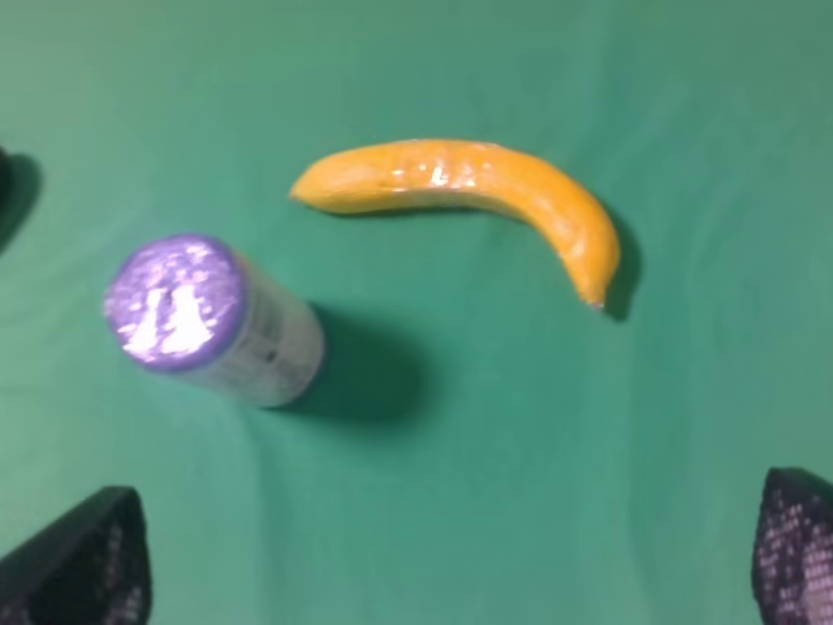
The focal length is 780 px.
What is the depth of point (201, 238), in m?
0.34
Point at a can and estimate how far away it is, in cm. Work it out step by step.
Location: (191, 311)
Edges: (177, 376), (257, 270)
Size in the image = √((257 - 177)² + (376 - 270)²) = 133 px
Real size ≈ 5.6 cm
Distance from the camera = focal length · real size / size in the image = 780 · 5.6 / 133 = 32.8 cm
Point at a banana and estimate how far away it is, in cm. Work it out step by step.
Location: (421, 172)
Edges: (339, 152), (619, 250)
Size in the image = √((619 - 339)² + (250 - 152)²) = 297 px
Real size ≈ 15.9 cm
Distance from the camera = focal length · real size / size in the image = 780 · 15.9 / 297 = 41.8 cm
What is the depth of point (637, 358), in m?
0.40
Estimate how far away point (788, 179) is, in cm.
40.7
